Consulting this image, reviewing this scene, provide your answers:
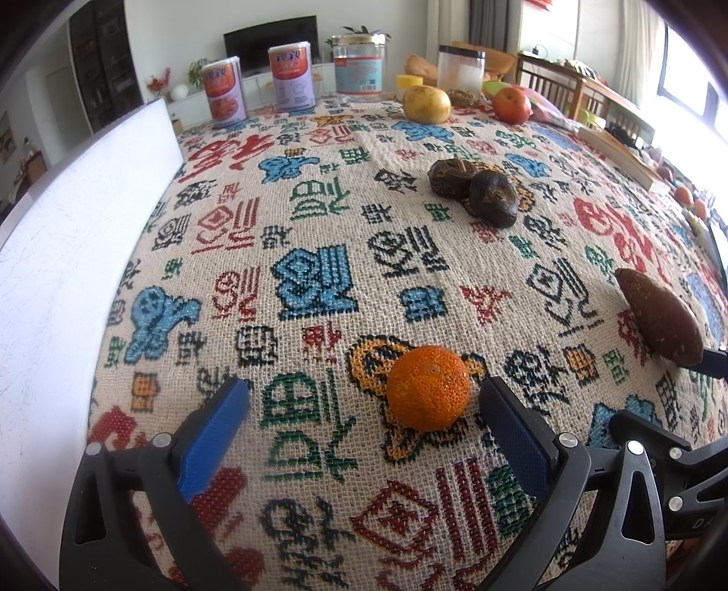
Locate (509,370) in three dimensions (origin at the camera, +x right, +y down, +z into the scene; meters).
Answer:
(0.068, 0.032, 0.113)

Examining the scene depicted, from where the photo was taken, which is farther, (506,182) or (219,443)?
(506,182)

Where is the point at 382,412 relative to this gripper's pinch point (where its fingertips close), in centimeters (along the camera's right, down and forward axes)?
(0.9, 1.0, -2.4)

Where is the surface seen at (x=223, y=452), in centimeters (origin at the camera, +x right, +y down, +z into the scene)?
(-4.9, 5.4, 8.0)

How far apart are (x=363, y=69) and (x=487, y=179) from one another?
1.092 feet

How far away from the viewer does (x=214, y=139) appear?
0.318 m

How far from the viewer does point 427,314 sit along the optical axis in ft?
0.437

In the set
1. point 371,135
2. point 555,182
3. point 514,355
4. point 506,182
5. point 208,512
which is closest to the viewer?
point 208,512

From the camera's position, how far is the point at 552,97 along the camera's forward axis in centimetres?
126.6

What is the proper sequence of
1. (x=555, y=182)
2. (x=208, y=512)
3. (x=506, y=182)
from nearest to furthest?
(x=208, y=512) < (x=506, y=182) < (x=555, y=182)

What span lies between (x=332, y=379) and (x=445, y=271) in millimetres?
84

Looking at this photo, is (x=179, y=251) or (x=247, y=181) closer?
(x=179, y=251)

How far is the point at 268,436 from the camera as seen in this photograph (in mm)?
101

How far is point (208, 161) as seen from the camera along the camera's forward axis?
267 millimetres

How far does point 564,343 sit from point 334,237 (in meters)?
0.148

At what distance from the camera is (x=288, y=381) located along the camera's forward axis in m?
0.115

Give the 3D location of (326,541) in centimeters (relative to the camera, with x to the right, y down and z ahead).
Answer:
(-1.3, 8.9, 7.5)

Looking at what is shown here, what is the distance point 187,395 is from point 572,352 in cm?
19.4

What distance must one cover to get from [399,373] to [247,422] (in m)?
0.067

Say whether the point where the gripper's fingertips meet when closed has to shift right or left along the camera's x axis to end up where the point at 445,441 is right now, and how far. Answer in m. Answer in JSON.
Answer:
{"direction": "right", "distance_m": 0.034}

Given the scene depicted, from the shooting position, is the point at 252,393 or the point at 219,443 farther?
the point at 252,393

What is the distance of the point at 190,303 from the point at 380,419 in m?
0.122

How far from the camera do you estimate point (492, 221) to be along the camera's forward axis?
16.7cm

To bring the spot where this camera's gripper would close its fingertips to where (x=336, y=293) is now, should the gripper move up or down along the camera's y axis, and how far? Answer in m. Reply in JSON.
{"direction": "up", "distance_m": 0.038}

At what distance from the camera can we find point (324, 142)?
26.7 centimetres

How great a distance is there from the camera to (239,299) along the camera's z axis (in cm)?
14.3

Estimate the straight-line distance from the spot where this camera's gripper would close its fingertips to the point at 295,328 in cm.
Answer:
3.7
